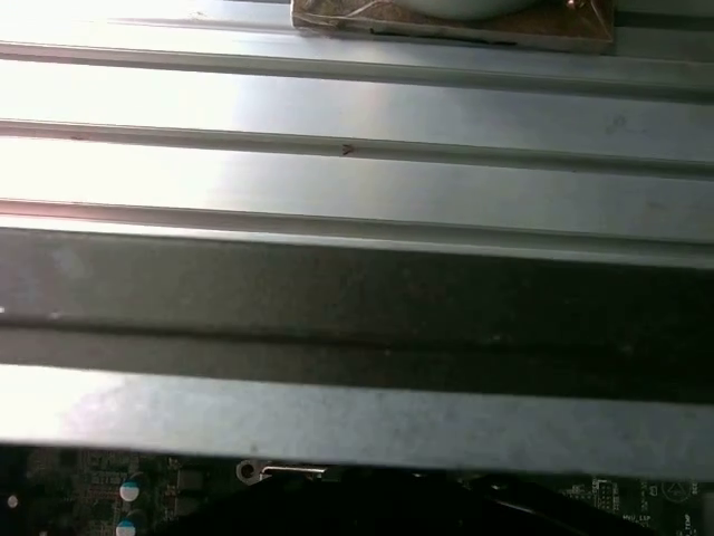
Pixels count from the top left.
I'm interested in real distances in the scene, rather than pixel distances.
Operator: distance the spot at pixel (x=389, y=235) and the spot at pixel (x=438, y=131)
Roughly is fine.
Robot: 58 mm
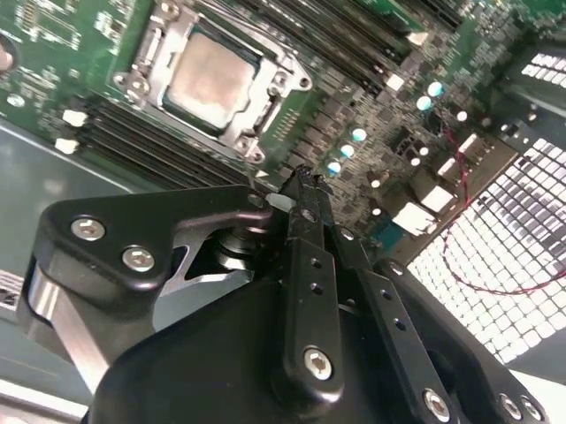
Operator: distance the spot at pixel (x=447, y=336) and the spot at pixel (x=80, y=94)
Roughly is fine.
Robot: 231 mm
